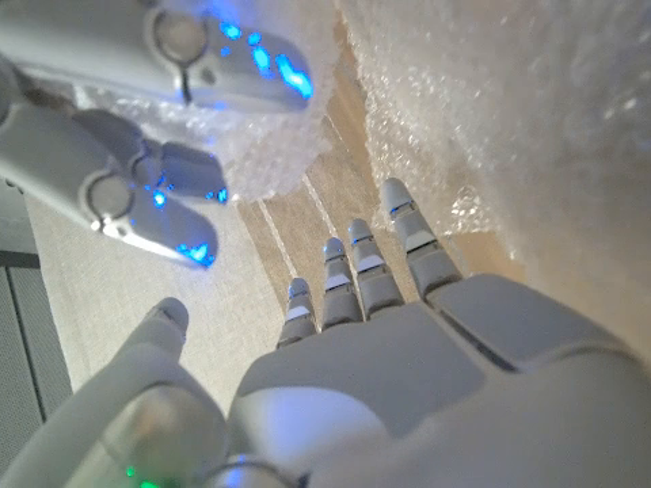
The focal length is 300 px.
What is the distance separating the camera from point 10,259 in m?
1.376

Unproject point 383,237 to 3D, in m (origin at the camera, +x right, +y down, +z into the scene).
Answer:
(0.110, -0.010, 0.600)

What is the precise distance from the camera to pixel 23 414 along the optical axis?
3.788ft

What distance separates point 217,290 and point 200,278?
5.2cm

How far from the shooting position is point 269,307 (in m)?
0.616

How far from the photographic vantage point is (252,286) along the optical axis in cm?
62.9

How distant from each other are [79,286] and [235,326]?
17.60 inches

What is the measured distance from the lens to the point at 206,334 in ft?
2.071

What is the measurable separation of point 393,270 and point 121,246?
25.62 inches

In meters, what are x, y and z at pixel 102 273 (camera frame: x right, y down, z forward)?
(-0.557, 0.067, 0.711)

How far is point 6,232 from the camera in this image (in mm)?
1297

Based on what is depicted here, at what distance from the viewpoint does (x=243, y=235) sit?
0.653 meters

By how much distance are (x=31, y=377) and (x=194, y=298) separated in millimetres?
1261

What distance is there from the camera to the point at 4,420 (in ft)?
3.597

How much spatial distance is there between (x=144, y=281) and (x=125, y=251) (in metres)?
0.093

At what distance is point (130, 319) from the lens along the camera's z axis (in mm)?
675

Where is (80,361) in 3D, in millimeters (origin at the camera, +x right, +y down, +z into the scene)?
(-594, 262, 682)

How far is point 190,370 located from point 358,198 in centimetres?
49.0
